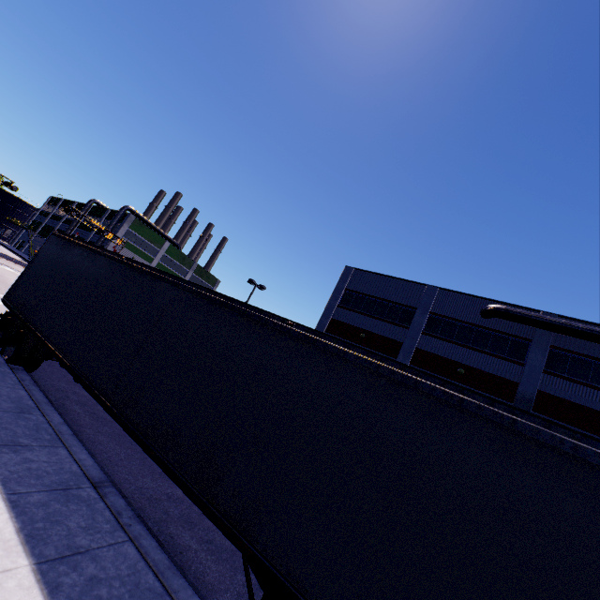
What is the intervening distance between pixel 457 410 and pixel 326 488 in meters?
1.75

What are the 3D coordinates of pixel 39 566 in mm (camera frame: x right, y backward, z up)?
(-2864, -3303, -2936)

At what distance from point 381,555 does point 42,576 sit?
3.61 m

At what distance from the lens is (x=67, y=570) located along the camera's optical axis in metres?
3.42

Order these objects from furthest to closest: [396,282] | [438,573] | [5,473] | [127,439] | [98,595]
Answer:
[396,282], [127,439], [5,473], [98,595], [438,573]

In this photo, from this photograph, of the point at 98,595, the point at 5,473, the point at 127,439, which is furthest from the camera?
the point at 127,439

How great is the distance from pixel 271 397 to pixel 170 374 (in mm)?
2139

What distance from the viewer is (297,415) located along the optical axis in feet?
13.3

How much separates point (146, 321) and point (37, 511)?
129 inches

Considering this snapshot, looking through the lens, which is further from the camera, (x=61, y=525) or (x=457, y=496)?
(x=61, y=525)

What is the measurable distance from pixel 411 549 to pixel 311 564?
1.09 metres

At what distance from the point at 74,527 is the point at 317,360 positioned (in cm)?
394

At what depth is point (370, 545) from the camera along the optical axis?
3.13 m

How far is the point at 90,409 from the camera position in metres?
8.37

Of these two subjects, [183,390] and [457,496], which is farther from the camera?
[183,390]

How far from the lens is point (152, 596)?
361 cm

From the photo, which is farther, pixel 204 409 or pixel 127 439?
pixel 127 439

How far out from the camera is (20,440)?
17.0 feet

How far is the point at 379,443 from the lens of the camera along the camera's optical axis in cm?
349

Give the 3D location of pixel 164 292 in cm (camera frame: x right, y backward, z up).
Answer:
(-289, -639, 17)

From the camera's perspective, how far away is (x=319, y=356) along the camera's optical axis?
427 centimetres

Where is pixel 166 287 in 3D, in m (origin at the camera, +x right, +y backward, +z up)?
(-2.86, -6.43, 0.27)

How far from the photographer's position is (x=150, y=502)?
5762 mm
